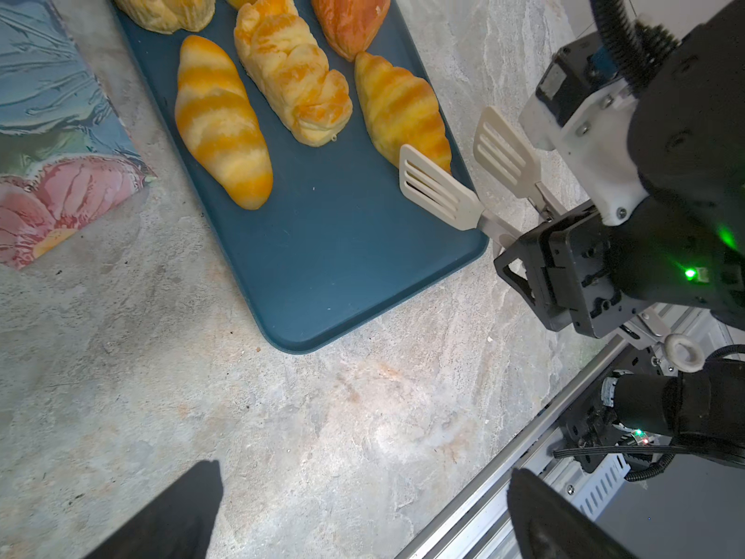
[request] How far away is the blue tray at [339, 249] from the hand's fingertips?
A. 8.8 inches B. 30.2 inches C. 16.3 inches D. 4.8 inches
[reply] A
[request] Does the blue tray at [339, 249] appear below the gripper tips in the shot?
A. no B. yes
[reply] A
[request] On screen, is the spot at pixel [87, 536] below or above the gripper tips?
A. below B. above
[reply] A
